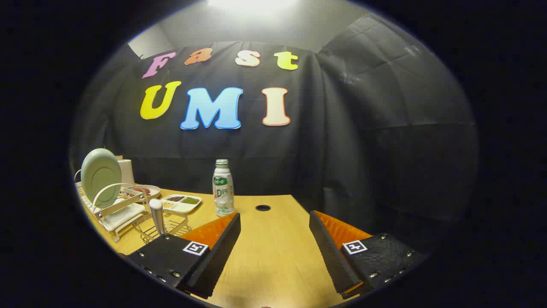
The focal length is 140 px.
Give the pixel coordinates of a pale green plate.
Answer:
(101, 177)

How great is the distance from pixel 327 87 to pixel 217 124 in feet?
2.413

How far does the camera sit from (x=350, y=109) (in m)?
0.613

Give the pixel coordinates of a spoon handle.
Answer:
(157, 215)

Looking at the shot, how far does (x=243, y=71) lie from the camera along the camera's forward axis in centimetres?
74.1

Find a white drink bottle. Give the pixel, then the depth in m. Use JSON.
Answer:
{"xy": [223, 188], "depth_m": 0.366}

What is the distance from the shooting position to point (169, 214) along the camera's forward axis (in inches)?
11.71

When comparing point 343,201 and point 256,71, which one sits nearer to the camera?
point 343,201

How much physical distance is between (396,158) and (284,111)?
2.174 ft

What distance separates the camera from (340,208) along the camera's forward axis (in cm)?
60.7

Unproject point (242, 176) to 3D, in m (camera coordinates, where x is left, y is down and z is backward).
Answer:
(0.182, 0.099, -0.717)

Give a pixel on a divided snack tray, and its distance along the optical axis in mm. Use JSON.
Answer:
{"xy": [181, 202], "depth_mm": 377}

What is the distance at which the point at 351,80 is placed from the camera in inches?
22.84

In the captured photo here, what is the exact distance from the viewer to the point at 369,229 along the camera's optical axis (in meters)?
0.425

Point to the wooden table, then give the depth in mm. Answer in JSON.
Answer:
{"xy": [273, 252], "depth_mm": 204}

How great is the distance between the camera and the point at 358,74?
20.74 inches

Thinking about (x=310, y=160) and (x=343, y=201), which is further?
(x=310, y=160)

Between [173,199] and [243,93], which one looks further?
[243,93]

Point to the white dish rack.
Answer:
[121,209]

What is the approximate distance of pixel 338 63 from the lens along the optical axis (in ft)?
2.135

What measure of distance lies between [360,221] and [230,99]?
989 millimetres

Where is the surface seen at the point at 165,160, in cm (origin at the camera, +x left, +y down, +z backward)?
(61.8, 0.3, -59.2)

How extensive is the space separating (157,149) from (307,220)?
0.839 metres
